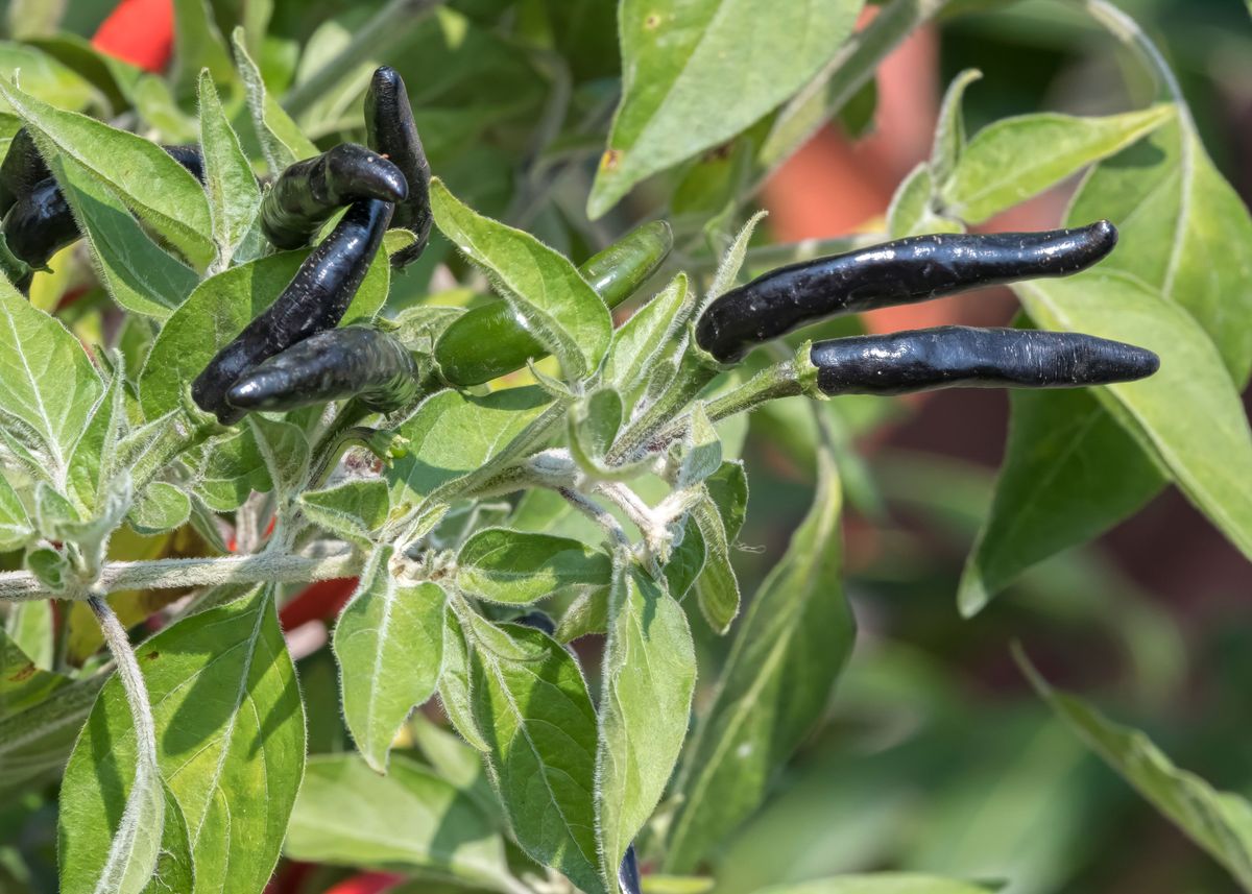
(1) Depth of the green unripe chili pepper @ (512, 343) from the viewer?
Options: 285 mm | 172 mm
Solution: 285 mm
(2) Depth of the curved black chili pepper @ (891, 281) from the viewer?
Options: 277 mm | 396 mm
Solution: 277 mm
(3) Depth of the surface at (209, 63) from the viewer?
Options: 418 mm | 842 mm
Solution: 418 mm
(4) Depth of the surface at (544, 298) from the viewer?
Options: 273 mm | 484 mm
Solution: 273 mm
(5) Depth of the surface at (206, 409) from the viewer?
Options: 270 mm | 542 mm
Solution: 270 mm
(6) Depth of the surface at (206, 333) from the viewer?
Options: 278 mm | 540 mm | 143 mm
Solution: 278 mm
